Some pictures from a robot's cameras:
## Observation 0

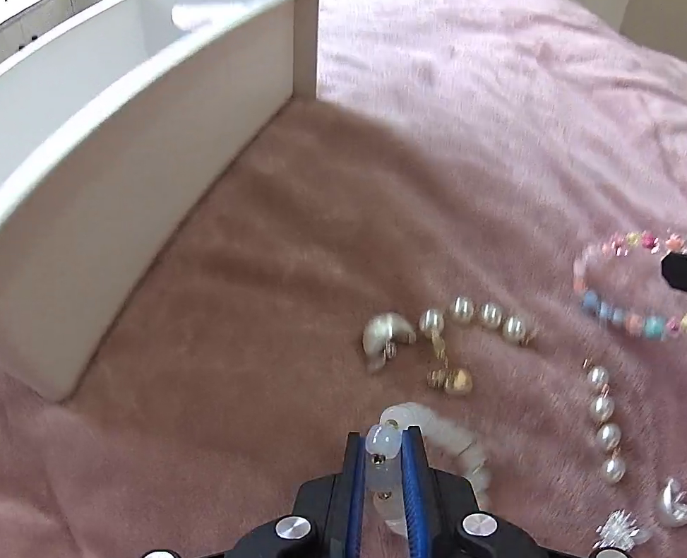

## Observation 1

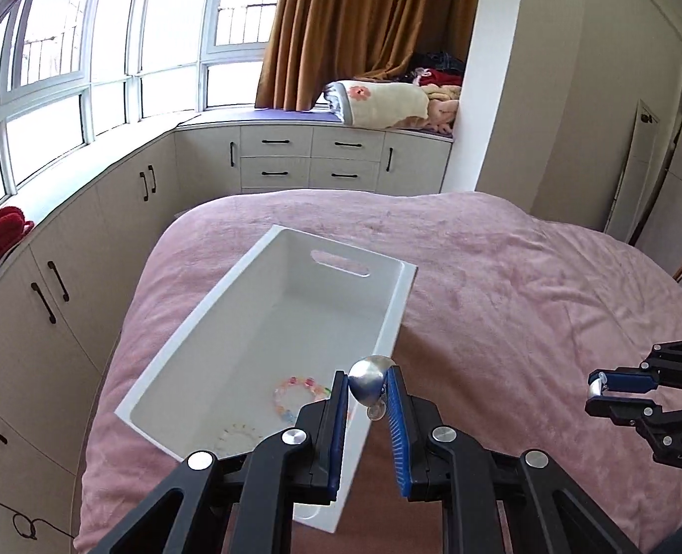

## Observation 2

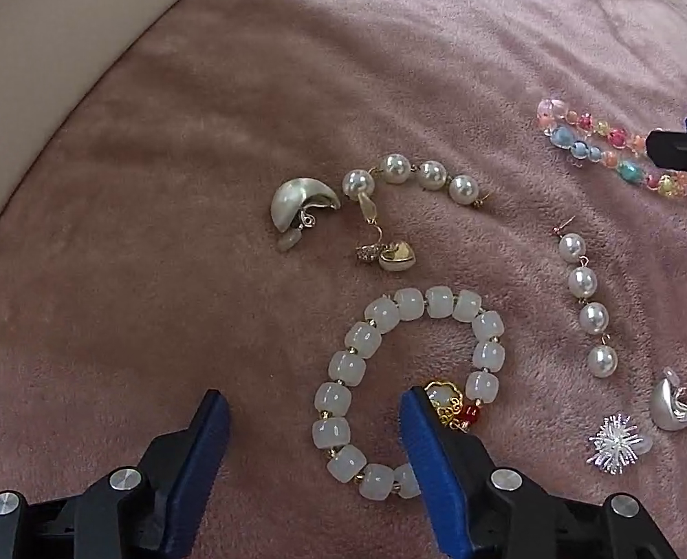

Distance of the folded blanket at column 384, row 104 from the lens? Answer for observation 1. About 1280 mm from the camera.
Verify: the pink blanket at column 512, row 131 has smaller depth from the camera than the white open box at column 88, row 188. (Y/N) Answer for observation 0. N.
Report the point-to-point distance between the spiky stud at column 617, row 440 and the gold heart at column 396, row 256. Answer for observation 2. About 102 mm, straight-line.
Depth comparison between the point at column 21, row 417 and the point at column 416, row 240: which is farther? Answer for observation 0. I'd go with the point at column 416, row 240.
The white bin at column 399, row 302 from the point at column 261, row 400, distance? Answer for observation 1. Roughly 180 mm.
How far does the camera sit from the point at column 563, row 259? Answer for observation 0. Looks like 227 mm.
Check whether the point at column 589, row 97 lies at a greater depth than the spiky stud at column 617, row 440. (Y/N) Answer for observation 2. Y.
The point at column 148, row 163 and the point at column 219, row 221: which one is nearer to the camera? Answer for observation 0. That would be the point at column 148, row 163.
